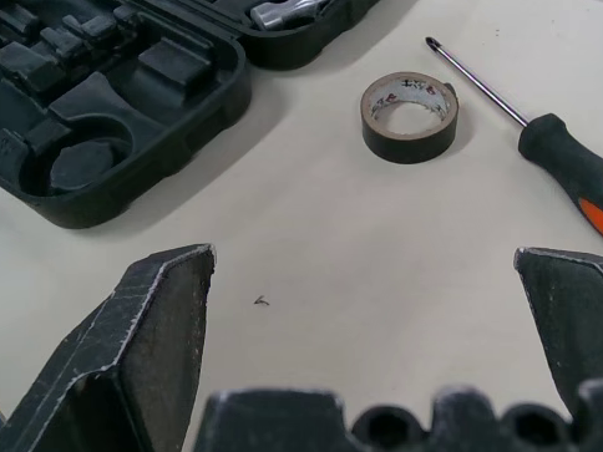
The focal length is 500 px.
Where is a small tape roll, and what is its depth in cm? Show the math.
Pixel: (413, 87)
Edges: (361, 118), (456, 118)
Apparent span = 456 − 361 = 95 px
Physical span ≈ 4.6 cm
Depth = focal length × physical span ÷ apparent span = 500 × 4.6 ÷ 95 = 24.2 cm
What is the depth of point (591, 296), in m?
0.076
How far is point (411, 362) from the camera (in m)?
0.187
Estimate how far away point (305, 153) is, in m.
0.251
